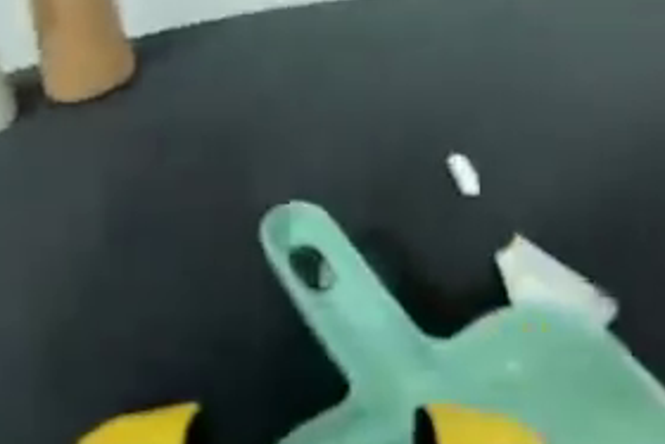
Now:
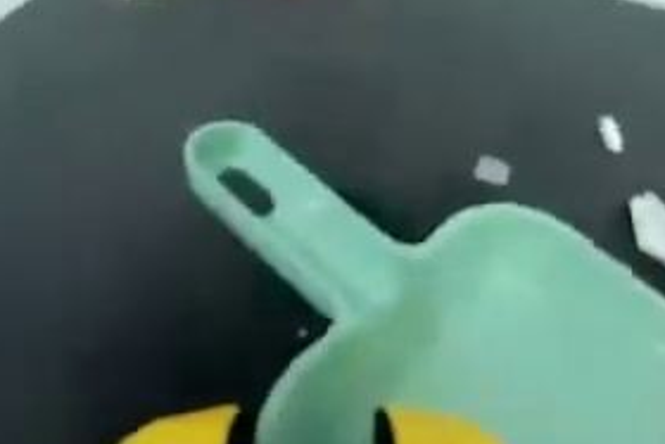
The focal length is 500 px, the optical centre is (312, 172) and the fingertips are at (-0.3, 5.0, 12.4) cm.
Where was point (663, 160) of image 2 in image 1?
[533, 169]
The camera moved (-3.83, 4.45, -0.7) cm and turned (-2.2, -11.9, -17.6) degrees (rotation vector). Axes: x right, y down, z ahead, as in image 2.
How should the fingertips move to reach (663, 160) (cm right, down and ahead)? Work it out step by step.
In image 1: (533, 169)
Lens distortion: too large to triangulate
Estimated depth ≈ 23.8 cm
Right of the camera ≈ 20.4 cm
Down from the camera ≈ -0.7 cm
From the fingertips = (right, down, depth) − fingertips = (20.4, -0.7, 23.8) − (-0.3, 5.0, 12.4) = (20.7, -5.7, 11.4) cm
Would closing now pinch that exact spot? no
